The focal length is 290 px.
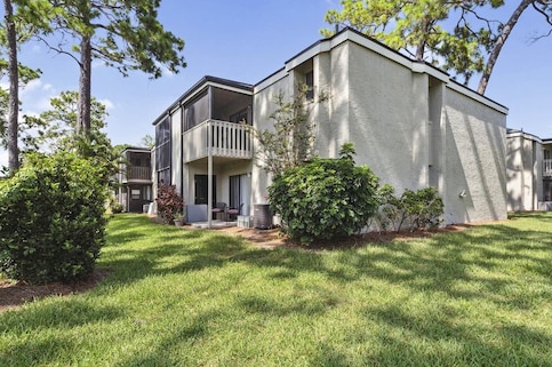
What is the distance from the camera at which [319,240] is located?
7827 mm

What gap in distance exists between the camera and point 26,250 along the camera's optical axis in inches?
172

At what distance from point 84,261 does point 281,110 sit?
7348 millimetres

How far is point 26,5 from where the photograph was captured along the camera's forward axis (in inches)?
358

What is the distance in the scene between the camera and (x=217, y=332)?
3123mm

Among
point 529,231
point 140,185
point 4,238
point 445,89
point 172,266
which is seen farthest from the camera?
point 140,185

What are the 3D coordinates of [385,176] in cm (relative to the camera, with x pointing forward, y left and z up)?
(986, -380, 25)

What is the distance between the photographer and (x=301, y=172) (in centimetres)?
772

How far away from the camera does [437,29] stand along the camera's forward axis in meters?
17.1

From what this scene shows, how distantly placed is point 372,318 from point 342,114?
6938mm

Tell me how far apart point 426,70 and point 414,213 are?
5656 mm

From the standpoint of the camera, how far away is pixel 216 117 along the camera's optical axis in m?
15.8

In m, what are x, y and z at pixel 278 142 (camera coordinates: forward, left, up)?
(10.29, -0.10, 1.48)

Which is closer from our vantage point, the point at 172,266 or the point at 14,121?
the point at 172,266

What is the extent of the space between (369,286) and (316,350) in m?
2.17

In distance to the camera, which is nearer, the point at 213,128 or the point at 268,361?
the point at 268,361

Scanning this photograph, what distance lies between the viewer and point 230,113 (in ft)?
50.7

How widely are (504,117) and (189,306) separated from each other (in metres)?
18.2

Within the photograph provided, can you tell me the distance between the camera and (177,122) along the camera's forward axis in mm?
16309

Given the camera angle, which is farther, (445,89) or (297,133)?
(445,89)

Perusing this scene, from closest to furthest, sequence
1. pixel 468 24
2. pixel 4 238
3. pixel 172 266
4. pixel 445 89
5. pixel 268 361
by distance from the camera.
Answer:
pixel 268 361 < pixel 4 238 < pixel 172 266 < pixel 445 89 < pixel 468 24

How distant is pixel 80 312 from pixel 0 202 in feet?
6.89

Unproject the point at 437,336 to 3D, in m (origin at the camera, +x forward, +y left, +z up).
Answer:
(2.94, -1.66, -1.58)
